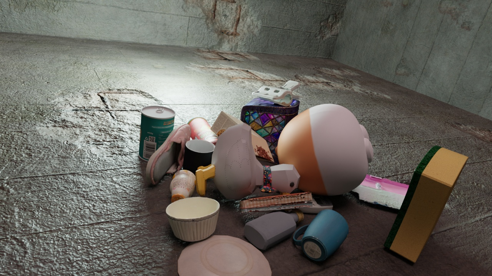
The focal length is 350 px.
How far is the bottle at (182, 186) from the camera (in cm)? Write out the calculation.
Edge pixels: (182, 169), (182, 199)
Real size ≈ 7.4 cm
Size in the image = 199 − 169 = 30 px
Depth = focal length × real size ÷ size in the image = 350 × 7.4 ÷ 30 = 86.3 cm
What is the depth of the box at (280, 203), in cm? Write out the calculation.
Edge pixels: (239, 206), (312, 199)
Real size ≈ 17.9 cm
Size in the image = √((312 − 239)² + (206 − 199)²) = 73 px
Depth = focal length × real size ÷ size in the image = 350 × 17.9 ÷ 73 = 85.8 cm
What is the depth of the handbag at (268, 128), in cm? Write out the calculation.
Edge pixels: (275, 103), (275, 163)
Real size ≈ 20.3 cm
Size in the image = 163 − 103 = 60 px
Depth = focal length × real size ÷ size in the image = 350 × 20.3 ÷ 60 = 118.4 cm
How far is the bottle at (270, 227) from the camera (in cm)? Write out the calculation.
Edge pixels: (247, 240), (303, 214)
Real size ≈ 14.5 cm
Size in the image = √((303 − 247)² + (240 − 214)²) = 62 px
Depth = focal length × real size ÷ size in the image = 350 × 14.5 ÷ 62 = 81.9 cm
